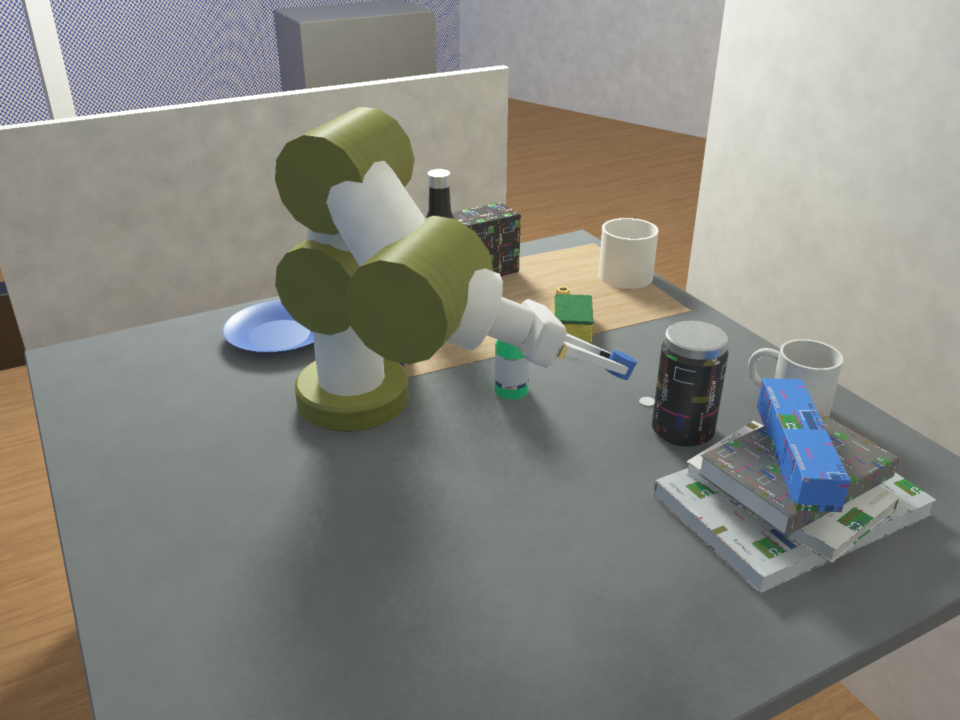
How far does the camera sit from the sponge at (575, 314)?
1.27 m
What is the depth value of the jar at (690, 383)?
1.01 m
How far into the scene is the box at (802, 446), counting from the camera?
0.88 m
